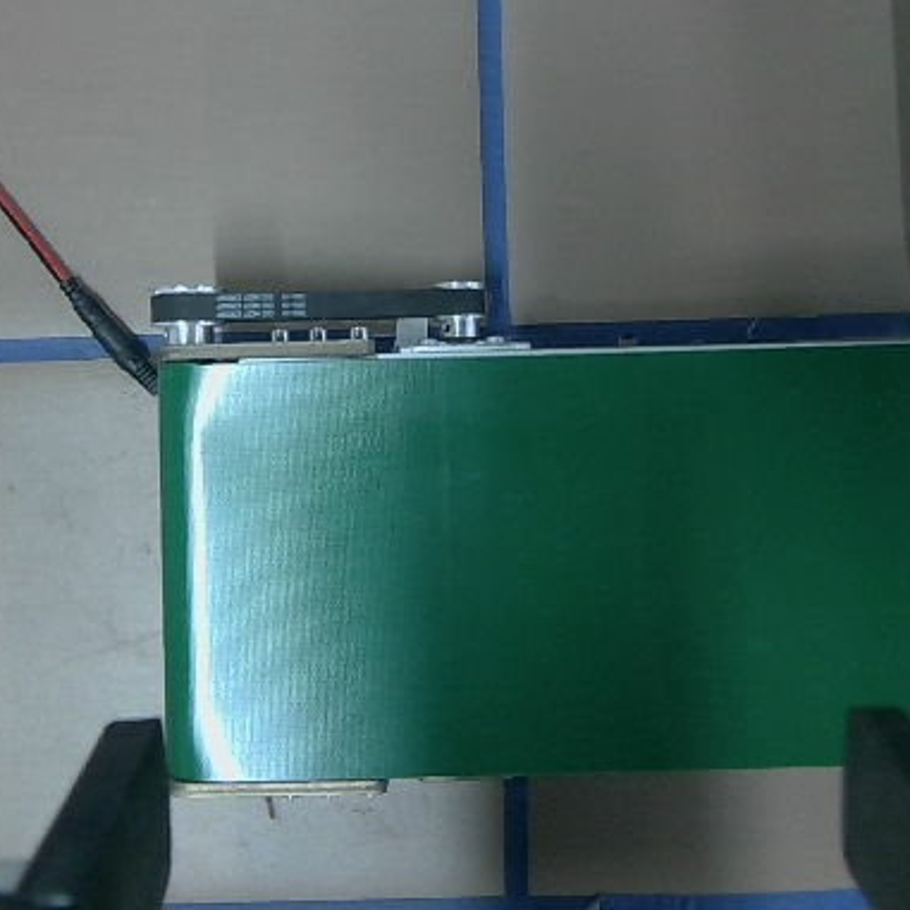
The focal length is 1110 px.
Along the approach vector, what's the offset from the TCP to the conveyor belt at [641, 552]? 0.229 metres
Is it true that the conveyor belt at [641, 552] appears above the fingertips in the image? yes
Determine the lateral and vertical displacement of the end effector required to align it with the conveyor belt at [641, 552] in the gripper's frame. right: 0.067 metres / down: 0.043 metres
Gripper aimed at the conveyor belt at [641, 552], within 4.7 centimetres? no
